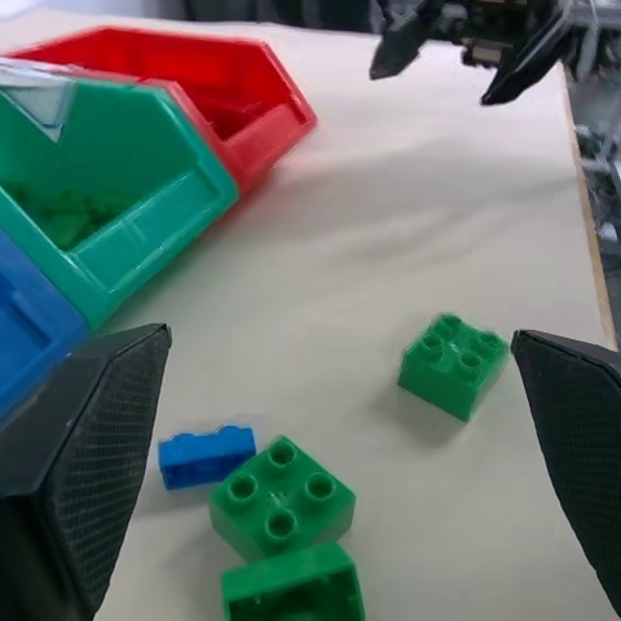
If the small green block located at (304, 585) were exchanged with the small blue block located at (193, 459), would the small green block located at (304, 585) have to travel leftward in the camera's view?
a) no
b) yes
Answer: b) yes
If the small green block located at (304, 585) and the small blue block located at (193, 459) were packed into a tray keeping their left-to-right order from the photo, which end would the small green block located at (304, 585) go in, left or right?
a) left
b) right
Answer: b) right
